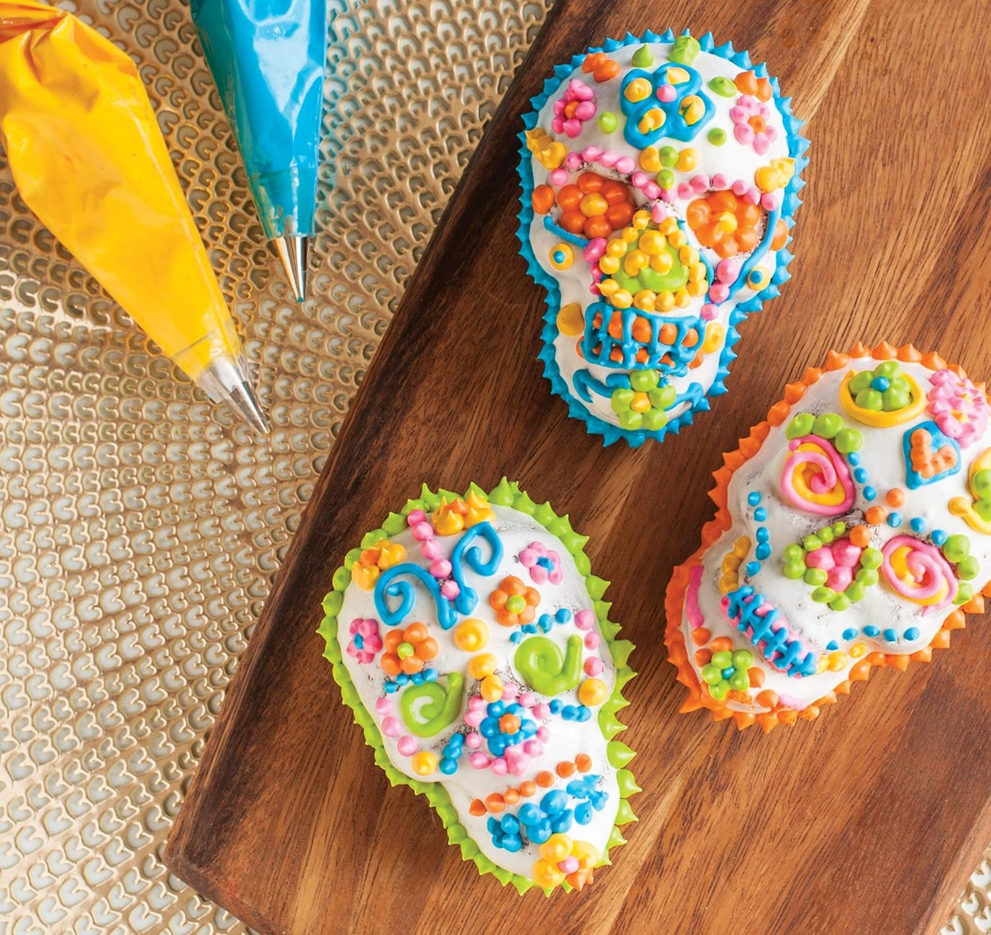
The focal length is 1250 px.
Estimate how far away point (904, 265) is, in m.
0.38
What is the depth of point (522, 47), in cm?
37.1
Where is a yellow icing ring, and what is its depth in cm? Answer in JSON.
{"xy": [882, 416], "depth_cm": 32.2}
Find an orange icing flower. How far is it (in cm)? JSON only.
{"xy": [725, 222], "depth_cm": 32.7}
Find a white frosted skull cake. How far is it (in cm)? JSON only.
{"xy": [653, 224], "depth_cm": 32.6}
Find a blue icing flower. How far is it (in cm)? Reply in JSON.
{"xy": [664, 105], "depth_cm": 32.3}
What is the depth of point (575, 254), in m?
0.34
